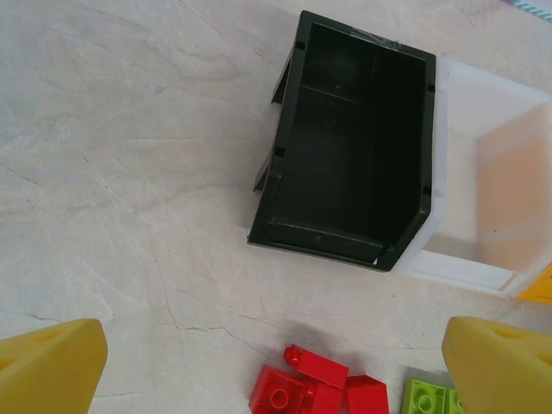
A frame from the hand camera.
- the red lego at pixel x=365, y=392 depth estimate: 24.8 cm
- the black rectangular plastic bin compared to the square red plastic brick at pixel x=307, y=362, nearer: The square red plastic brick
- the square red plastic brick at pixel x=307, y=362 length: 4.8 cm
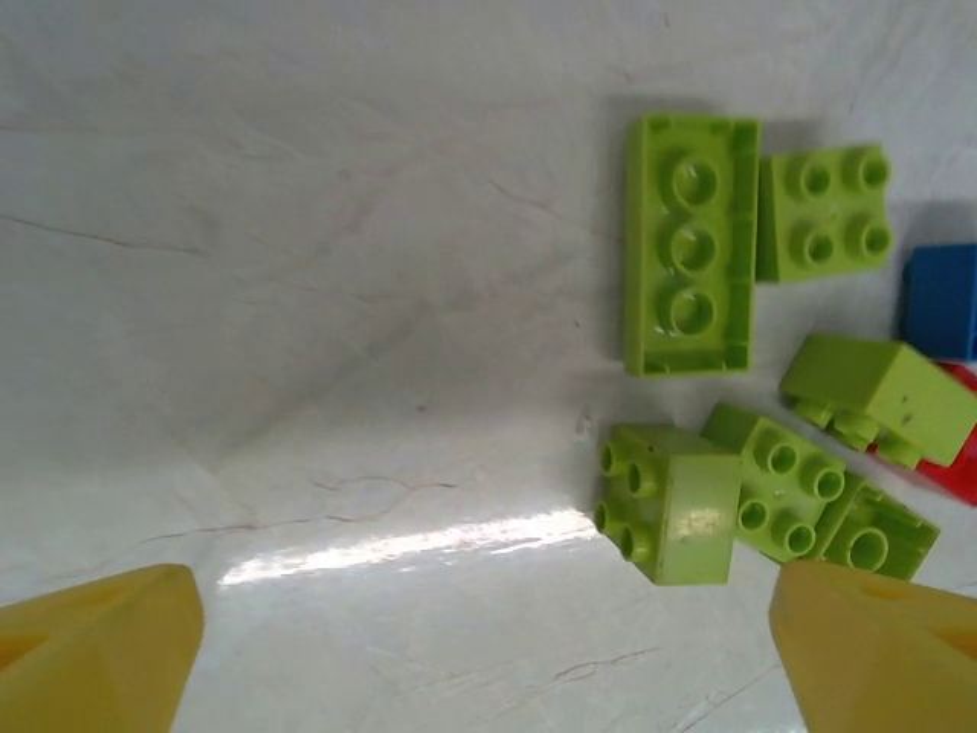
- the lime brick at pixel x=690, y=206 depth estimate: 14.7 cm
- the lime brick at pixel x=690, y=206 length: 6.3 cm
